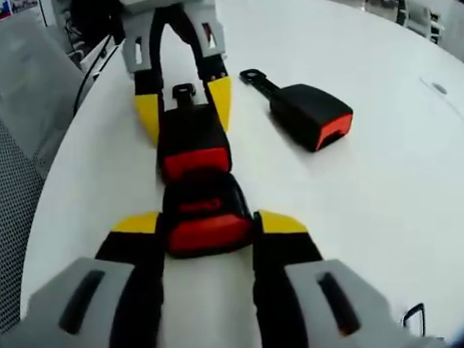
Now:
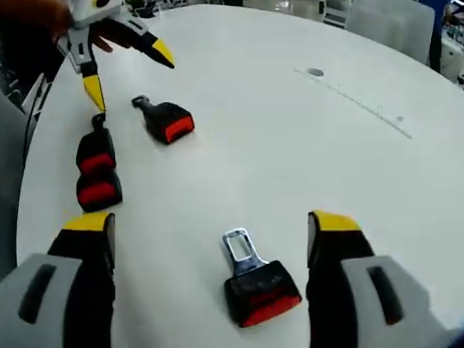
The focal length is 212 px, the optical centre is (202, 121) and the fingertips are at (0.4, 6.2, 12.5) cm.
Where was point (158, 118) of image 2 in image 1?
[307, 111]
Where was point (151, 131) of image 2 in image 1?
[282, 124]
